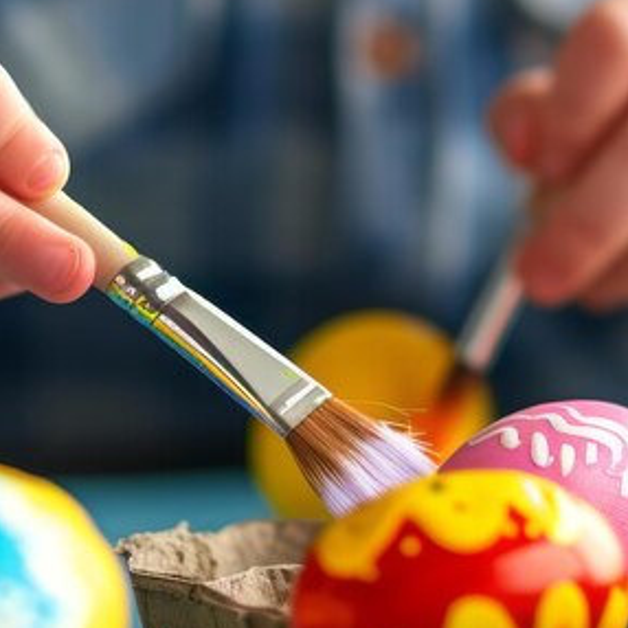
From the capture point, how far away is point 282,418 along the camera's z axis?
501 mm

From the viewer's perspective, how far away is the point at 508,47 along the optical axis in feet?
3.46

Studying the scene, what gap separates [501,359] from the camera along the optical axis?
1.06 meters

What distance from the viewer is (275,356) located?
1.64ft

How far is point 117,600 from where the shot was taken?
41 centimetres

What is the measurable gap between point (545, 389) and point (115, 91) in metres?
0.26

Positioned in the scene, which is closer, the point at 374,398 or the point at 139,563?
the point at 139,563

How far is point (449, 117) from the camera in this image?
1027 millimetres

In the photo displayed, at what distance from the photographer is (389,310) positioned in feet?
3.47

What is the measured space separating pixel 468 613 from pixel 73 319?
26.3 inches

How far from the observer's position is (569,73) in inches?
29.4

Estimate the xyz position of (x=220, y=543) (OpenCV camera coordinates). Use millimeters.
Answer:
(-25, 61, 560)

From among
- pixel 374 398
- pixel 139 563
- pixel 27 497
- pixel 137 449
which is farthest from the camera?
pixel 137 449

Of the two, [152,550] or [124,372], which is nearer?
[152,550]

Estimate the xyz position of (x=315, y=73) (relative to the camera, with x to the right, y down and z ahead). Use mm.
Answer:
(1, -121, 1050)

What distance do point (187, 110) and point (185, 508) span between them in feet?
1.08

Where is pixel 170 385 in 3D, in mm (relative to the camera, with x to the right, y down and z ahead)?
(-74, 37, 1079)

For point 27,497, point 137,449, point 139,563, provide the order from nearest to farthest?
point 27,497 → point 139,563 → point 137,449

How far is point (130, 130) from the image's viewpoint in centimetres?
103

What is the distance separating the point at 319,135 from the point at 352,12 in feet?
0.22

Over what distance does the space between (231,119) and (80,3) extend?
0.10 metres

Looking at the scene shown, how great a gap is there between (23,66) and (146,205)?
9cm

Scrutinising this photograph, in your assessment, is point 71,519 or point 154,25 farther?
point 154,25
